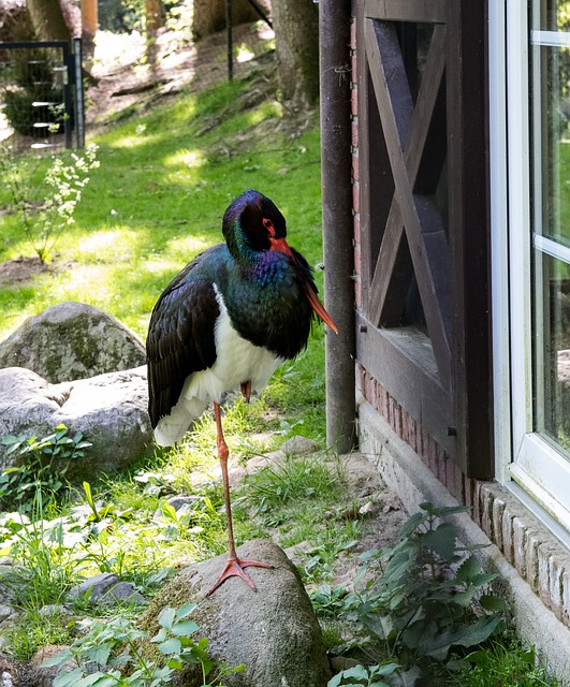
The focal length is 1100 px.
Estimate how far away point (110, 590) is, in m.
4.383
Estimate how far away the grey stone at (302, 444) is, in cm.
557.0
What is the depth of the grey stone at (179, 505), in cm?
529.3
